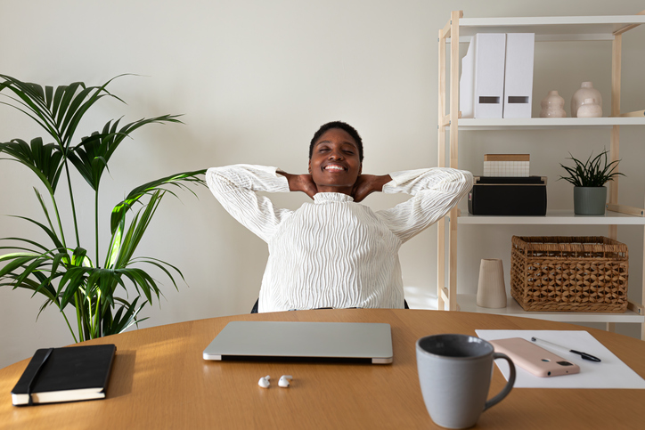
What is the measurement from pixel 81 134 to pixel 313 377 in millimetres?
1998

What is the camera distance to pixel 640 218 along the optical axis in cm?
185

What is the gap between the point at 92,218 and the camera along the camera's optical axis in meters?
2.26

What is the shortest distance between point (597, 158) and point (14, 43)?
2601 millimetres

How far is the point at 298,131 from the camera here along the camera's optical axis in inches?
88.7

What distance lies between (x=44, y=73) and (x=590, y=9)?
240 cm

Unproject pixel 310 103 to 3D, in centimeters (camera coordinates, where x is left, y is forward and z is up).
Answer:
(5, 224, 50)

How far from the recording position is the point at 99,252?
2.28 m

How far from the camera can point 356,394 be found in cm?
59

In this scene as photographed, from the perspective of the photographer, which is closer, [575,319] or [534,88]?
[575,319]

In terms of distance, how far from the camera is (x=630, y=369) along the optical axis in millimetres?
652

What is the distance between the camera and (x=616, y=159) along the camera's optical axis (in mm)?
2148

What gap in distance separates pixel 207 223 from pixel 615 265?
1.69 meters

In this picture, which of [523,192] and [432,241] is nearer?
[523,192]

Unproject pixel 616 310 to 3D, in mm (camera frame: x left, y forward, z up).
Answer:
(-1112, 1889, -361)

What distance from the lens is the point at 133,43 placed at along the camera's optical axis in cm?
219

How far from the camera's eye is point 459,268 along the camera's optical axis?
2.30 meters

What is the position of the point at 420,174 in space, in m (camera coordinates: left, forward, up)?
(-0.34, 1.73, 0.14)

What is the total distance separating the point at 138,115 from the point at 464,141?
1464mm

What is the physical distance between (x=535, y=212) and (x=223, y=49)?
1479 mm
